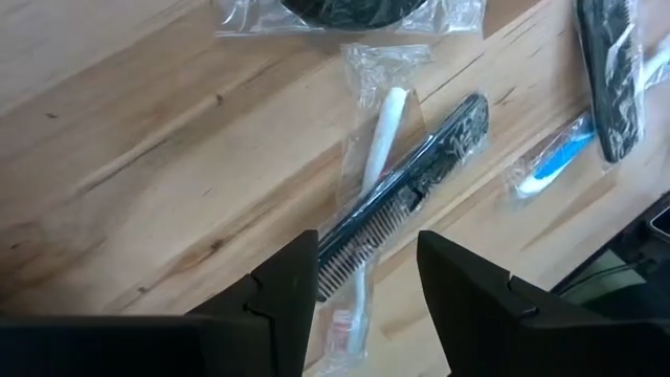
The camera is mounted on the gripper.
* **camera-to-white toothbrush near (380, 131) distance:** 14.2 cm
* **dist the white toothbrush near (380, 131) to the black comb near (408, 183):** 2.9 cm
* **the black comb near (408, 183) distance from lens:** 15.5 cm
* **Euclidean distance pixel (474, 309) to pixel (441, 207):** 13.4 cm
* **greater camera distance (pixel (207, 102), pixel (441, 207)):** Pixel (441, 207)
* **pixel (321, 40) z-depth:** 11.7 cm
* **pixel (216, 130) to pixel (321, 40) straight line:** 4.8 cm
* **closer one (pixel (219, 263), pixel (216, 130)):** Pixel (216, 130)
